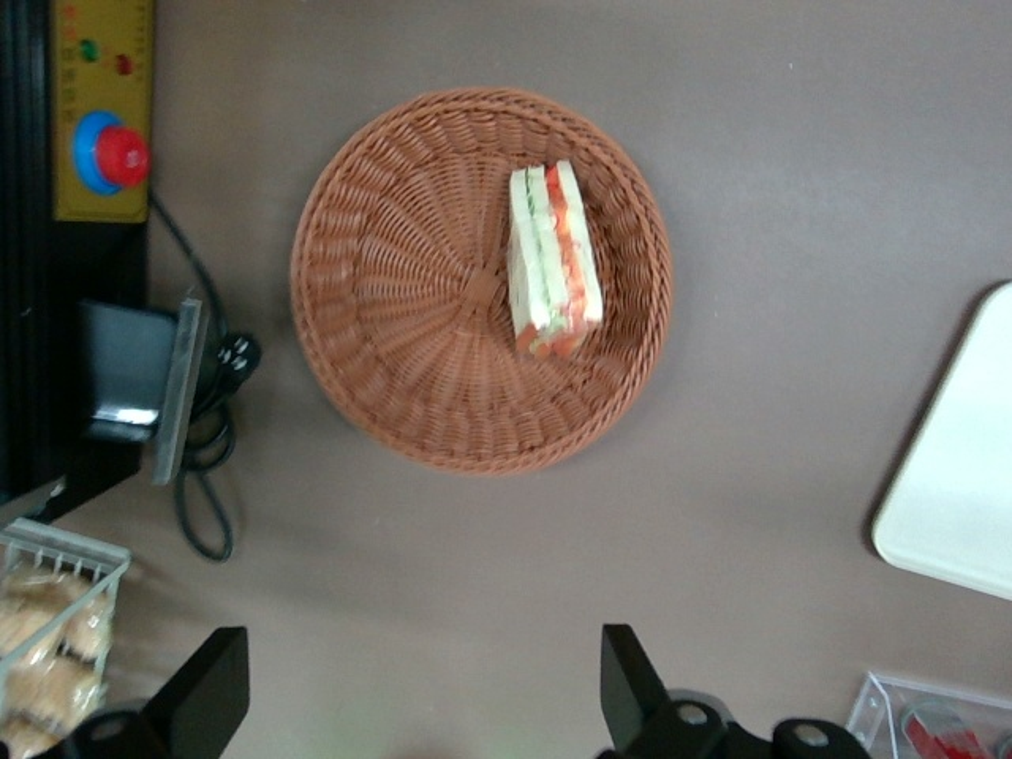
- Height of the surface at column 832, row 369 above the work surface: 0.0 cm
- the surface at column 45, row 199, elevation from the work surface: 12.2 cm
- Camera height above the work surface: 52.2 cm
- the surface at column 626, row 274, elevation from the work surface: 2.3 cm
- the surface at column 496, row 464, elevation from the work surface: 5.2 cm
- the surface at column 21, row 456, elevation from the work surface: 13.6 cm
